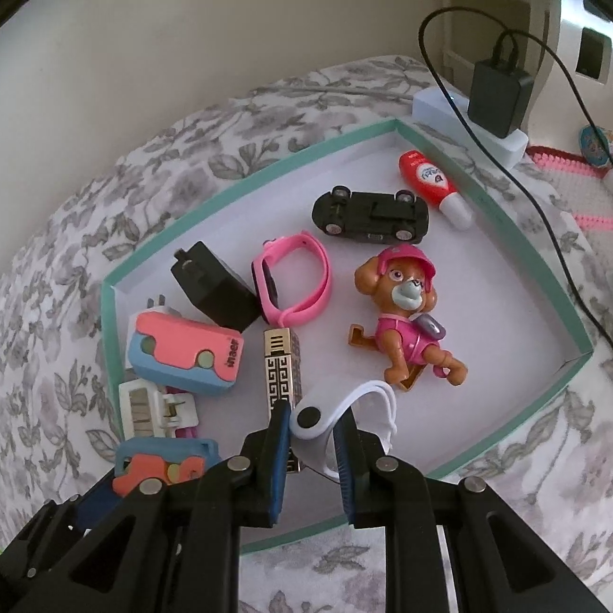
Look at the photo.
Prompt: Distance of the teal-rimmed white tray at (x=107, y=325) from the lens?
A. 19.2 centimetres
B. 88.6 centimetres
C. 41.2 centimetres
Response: A

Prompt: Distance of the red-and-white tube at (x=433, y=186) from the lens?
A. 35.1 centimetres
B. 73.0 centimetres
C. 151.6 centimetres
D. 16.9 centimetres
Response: D

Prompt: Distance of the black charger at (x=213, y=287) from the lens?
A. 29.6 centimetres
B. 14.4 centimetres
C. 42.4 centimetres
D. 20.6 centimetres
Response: B

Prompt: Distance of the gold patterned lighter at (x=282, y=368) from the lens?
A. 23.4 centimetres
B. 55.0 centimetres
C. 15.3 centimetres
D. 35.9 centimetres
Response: C

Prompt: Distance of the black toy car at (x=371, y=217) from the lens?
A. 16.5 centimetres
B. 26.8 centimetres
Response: A

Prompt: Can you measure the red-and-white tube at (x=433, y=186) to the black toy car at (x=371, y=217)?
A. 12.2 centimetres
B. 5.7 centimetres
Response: B

